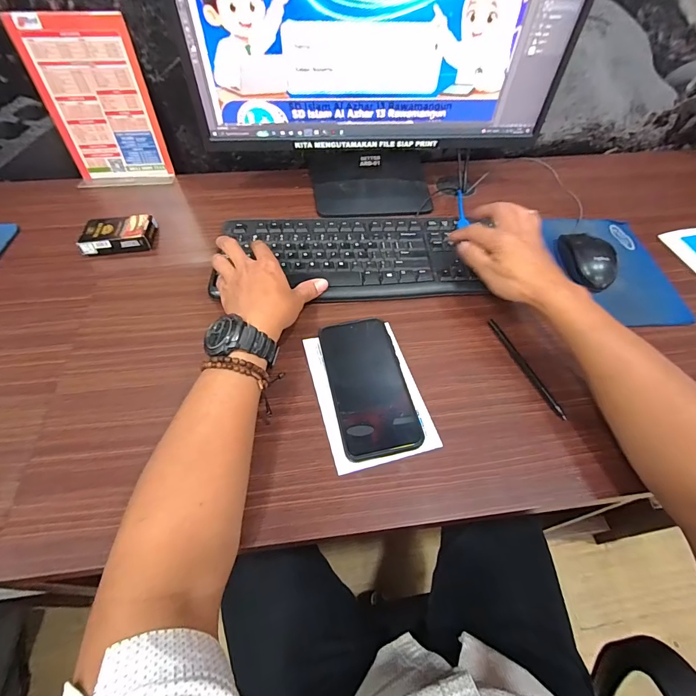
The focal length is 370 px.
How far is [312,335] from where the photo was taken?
43.4cm

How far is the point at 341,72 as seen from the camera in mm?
480

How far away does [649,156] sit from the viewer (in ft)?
2.472

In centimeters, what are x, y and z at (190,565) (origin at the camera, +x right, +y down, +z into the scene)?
(-11.0, 15.1, 25.4)

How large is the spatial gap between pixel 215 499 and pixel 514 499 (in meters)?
0.269

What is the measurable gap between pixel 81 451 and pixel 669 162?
1.086 m

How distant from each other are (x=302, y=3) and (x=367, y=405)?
466mm

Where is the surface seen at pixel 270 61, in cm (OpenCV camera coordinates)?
(-9.8, -36.3, 46.3)

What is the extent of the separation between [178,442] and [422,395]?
0.792ft

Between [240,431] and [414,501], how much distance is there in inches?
6.64

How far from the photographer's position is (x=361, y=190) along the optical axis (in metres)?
0.599

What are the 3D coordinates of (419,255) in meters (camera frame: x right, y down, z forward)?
(0.098, -0.126, 0.501)

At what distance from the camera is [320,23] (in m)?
0.439

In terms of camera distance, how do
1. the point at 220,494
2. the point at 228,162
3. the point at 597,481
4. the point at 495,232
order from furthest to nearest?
the point at 228,162 > the point at 495,232 > the point at 597,481 > the point at 220,494

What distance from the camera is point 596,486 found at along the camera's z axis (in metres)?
0.351

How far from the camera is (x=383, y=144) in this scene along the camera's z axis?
0.552 metres

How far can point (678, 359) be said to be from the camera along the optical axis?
0.471m

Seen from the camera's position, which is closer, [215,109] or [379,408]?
[379,408]

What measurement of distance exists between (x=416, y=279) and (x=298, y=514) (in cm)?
31.1

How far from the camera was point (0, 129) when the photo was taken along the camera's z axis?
58.7 cm

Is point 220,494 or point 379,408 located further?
point 379,408

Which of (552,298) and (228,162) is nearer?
(552,298)

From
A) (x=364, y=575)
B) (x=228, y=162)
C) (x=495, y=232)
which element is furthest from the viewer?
(x=364, y=575)
